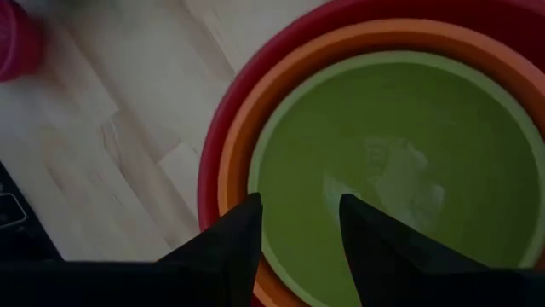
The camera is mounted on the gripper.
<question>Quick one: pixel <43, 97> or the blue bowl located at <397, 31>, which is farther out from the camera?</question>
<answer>blue bowl not visible</answer>
